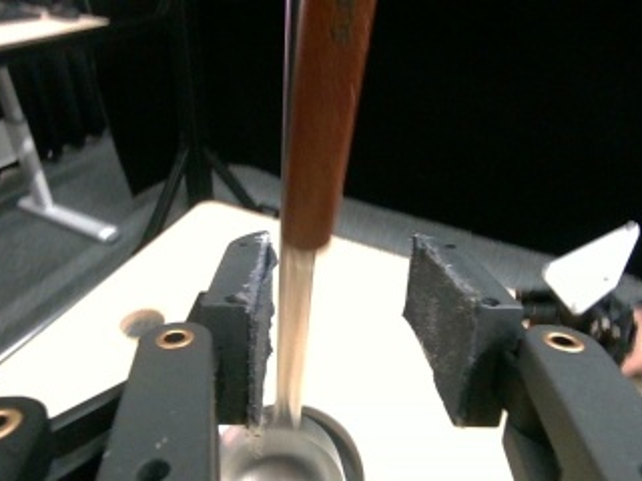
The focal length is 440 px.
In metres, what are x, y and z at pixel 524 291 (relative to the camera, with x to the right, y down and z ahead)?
(0.212, 0.053, 0.461)

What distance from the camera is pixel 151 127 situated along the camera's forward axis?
1.498m

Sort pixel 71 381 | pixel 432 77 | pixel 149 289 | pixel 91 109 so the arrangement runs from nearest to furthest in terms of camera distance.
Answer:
pixel 71 381 → pixel 149 289 → pixel 432 77 → pixel 91 109

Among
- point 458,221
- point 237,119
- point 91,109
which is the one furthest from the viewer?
point 91,109

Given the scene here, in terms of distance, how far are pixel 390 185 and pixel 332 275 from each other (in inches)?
35.23

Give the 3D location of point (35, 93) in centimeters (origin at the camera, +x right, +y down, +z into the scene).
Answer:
(-127.7, -65.9, 187.8)

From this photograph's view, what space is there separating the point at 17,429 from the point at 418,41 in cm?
126.1

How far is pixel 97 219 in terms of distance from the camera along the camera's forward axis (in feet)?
5.533

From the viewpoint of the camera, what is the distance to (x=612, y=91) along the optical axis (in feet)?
3.450

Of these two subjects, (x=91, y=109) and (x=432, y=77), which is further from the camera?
(x=91, y=109)

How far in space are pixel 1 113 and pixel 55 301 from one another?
802mm

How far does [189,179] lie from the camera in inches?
57.56

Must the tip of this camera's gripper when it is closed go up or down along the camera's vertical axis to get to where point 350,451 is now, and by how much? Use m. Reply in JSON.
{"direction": "down", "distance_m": 0.172}

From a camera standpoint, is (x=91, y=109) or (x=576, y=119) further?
(x=91, y=109)

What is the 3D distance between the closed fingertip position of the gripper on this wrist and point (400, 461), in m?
0.328

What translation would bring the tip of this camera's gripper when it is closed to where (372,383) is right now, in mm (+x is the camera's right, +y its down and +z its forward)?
(46, 137, 326)

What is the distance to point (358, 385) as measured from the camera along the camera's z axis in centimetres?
43.5

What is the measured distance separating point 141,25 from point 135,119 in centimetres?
35.6

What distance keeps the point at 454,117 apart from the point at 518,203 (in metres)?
0.316

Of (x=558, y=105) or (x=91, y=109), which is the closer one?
(x=558, y=105)

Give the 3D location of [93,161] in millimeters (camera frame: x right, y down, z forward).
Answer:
(-1099, -382, 2047)

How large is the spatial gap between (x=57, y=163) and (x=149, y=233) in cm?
100.7

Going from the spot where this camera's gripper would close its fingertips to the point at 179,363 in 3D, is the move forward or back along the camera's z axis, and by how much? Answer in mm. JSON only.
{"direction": "back", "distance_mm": 54}

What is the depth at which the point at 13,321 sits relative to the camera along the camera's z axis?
1252 mm

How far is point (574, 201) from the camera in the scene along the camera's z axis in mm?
1219

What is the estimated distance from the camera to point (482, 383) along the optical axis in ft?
0.265

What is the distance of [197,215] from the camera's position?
637 mm
